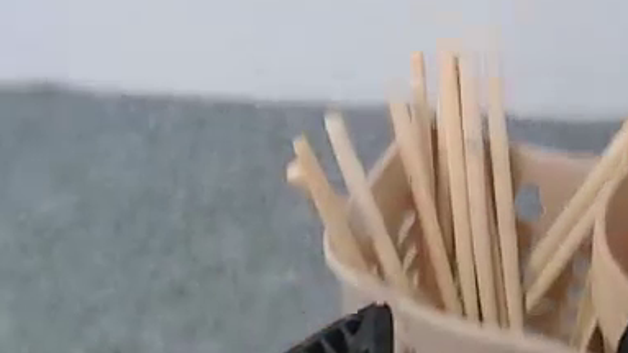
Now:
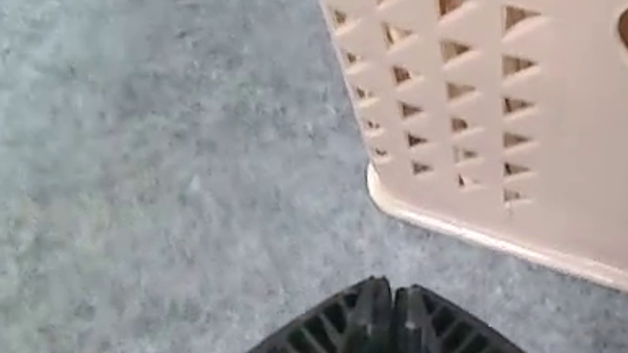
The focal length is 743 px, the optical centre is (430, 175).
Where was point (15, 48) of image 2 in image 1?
[70, 329]
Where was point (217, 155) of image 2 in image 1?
out of view
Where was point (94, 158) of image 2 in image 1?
out of view
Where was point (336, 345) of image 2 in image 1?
on the gripper
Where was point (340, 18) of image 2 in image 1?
out of view
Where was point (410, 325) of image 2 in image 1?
on the gripper
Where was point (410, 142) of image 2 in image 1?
out of view
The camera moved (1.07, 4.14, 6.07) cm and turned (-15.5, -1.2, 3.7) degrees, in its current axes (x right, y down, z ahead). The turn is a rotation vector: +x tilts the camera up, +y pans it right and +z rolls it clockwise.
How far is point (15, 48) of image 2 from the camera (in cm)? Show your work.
Match in image 1: (70, 329)
Lens distortion: small
With the camera's turn undone = (70, 329) rotated by (15.5, 1.2, -3.7) degrees = (101, 147)
Disparity in y = 147 - 48 = 99 px
Pixels from centre = 147 - 175 = -28 px
Depth = (focal length * move down - pixels from centre * move ahead) / disparity = (743 * 4.14 - (-28) * 6.07) / 99 = (3076.02 - (-169.96)) / 99 = 3245.98 / 99 = 32.8 cm
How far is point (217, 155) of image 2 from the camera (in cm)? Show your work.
Match in image 1: out of view, so can't triangulate
Estimated depth ~ 28.9 cm
